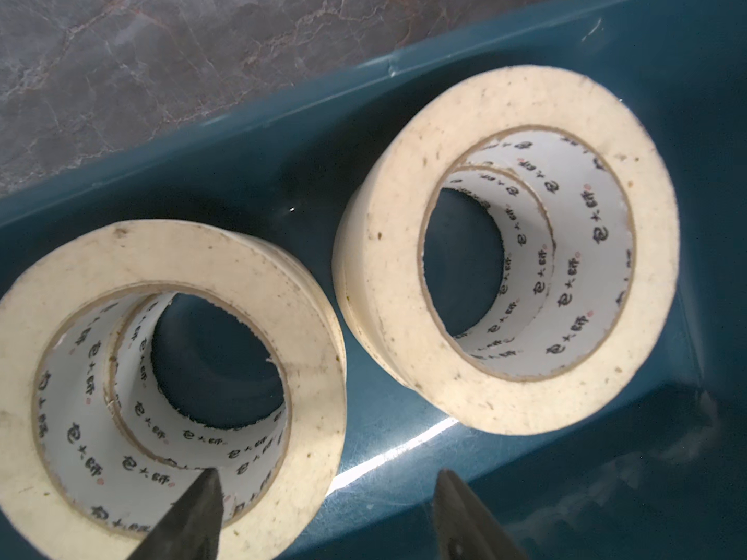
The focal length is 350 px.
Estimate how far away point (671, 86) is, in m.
0.177
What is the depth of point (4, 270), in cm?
11.8
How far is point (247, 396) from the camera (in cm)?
18.6
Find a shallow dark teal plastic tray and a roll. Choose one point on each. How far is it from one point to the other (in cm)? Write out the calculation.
Shallow dark teal plastic tray: pixel (658, 504), depth ≈ 18.9 cm
Roll: pixel (526, 139), depth ≈ 12.2 cm
Offset across the image ≈ 19.3 cm
Depth offset = 18.9 - 12.2 = 6.7 cm
Straight-line distance = √(offset across the image² + depth offset²) = √(19.3² + 6.7²) = 20.4 cm
